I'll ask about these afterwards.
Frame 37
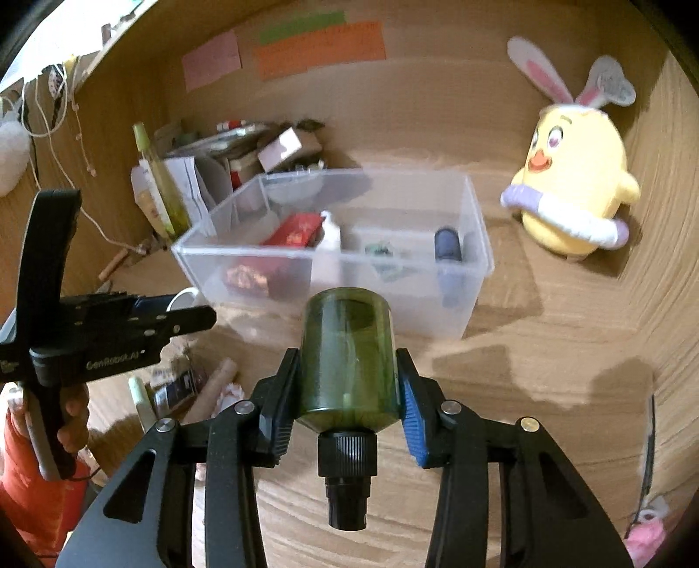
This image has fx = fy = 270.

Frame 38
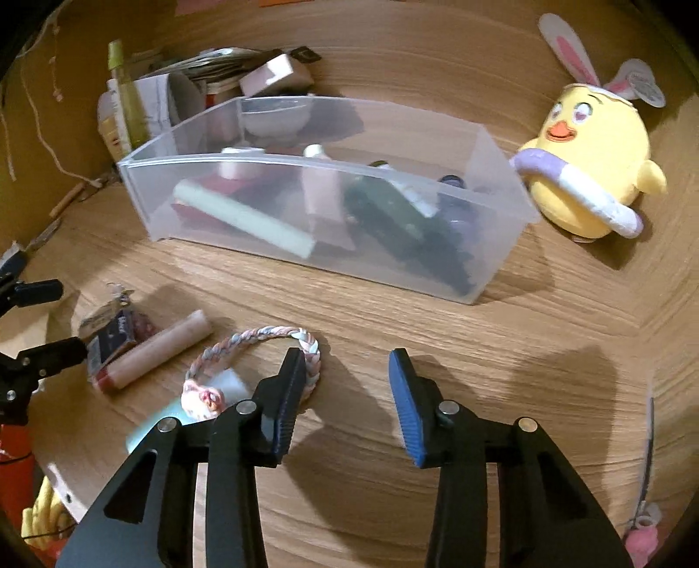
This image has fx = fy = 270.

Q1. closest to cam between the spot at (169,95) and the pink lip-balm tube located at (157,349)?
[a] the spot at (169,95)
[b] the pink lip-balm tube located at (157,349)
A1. b

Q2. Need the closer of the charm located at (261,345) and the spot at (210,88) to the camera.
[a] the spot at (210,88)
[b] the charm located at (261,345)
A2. b

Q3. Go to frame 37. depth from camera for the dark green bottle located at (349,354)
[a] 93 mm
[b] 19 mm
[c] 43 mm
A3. a

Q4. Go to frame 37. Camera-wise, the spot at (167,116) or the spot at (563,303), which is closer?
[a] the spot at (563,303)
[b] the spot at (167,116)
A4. a

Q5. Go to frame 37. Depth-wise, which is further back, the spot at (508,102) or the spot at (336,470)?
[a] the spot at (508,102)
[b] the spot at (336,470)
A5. a

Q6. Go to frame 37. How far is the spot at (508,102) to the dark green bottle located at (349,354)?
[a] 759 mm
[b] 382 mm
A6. b

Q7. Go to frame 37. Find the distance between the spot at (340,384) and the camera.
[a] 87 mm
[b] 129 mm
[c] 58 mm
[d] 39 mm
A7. a

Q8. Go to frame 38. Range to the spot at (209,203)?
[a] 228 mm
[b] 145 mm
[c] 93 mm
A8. b

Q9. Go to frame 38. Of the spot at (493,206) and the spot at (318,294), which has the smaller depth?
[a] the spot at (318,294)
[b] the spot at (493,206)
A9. b

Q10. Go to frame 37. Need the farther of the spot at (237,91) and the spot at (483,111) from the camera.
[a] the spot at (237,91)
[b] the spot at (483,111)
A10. a

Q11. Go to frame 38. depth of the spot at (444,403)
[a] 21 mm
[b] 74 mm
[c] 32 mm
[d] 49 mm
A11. b

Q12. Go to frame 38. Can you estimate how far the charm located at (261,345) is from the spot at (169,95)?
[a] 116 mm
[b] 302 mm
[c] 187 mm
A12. b

